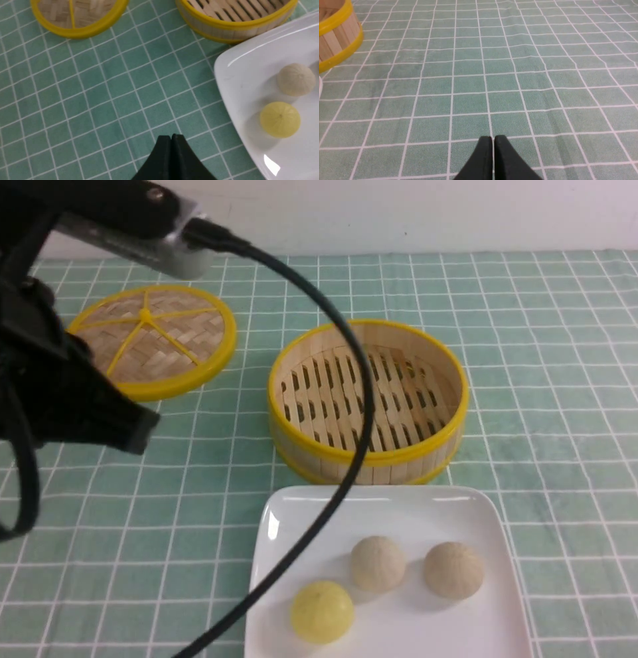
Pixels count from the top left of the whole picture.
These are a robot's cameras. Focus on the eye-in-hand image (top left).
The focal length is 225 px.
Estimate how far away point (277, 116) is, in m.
0.327
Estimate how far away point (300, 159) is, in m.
0.341
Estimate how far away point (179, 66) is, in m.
0.417
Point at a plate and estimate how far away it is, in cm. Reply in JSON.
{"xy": [239, 75], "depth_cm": 38.4}
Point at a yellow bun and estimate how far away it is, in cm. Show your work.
Pixel: (280, 119)
Endpoints: (269, 134), (291, 105)
Apparent span = √((291 - 269)² + (134 - 105)²) = 36 px
Physical span ≈ 5.3 cm
Distance from the camera = focal length · physical span / apparent span = 225 · 5.3 / 36 = 33.1 cm
